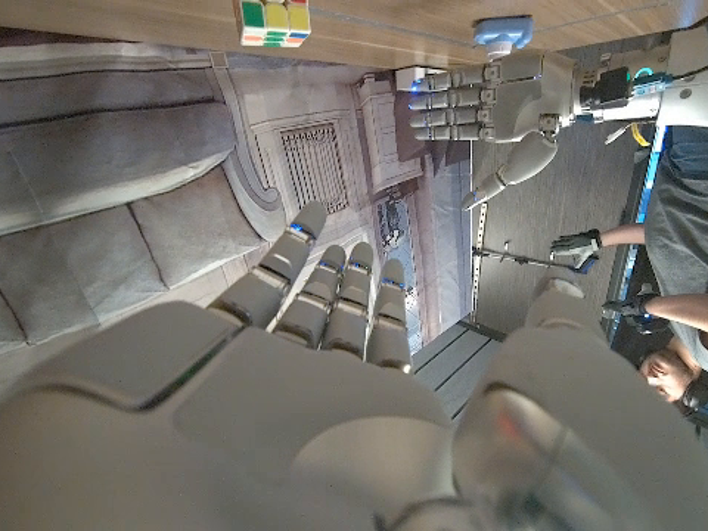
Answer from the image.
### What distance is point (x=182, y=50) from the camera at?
0.613 m

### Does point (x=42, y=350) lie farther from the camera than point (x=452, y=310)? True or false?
false

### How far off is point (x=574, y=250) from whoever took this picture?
1.339 m

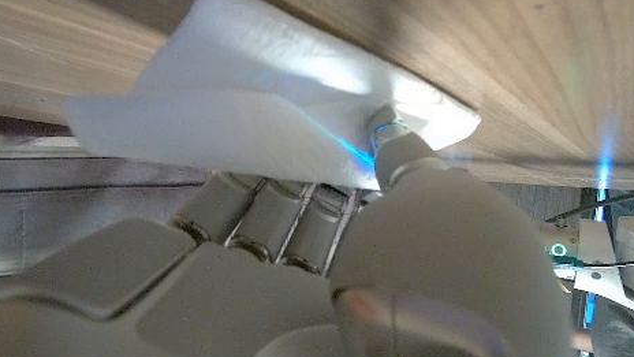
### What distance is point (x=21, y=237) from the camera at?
0.546 m

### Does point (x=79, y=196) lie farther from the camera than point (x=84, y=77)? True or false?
true

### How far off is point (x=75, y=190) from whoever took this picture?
0.588 m

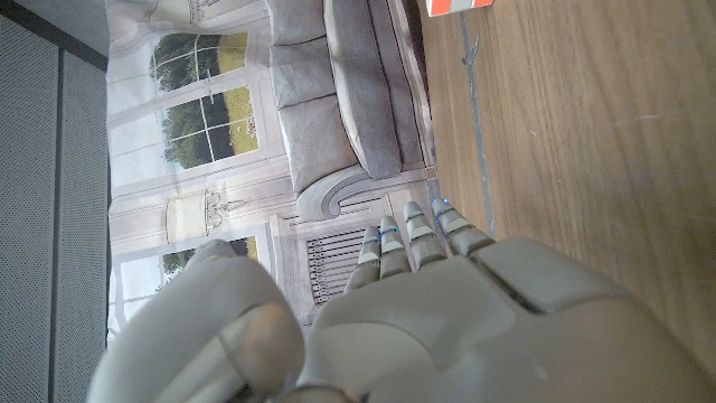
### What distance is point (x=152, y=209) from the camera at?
0.655 m

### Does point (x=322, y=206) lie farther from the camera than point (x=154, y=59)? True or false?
false

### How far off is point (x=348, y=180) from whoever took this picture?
0.587 m

